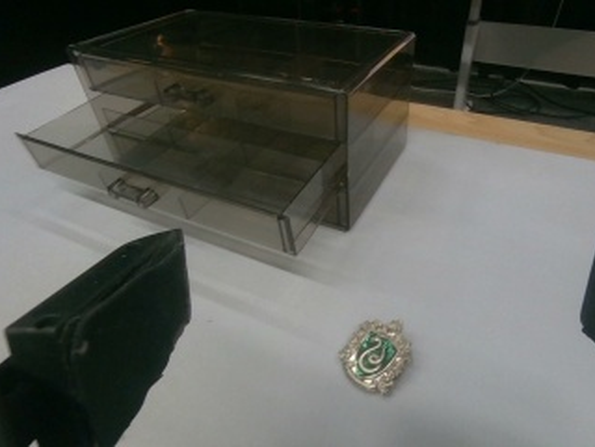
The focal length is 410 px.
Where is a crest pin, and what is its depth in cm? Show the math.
Position in the image: (376, 354)
Endpoints: (356, 385), (399, 320)
Span in pixels = sqrt((399 - 356)^2 + (385 - 320)^2) = 78 px
Actual span: about 4.0 cm
Depth = focal length * actual span / span in pixels = 410 * 4.0 / 78 = 21.0 cm
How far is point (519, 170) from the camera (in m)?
0.350
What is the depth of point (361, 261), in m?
0.272
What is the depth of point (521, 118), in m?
1.776
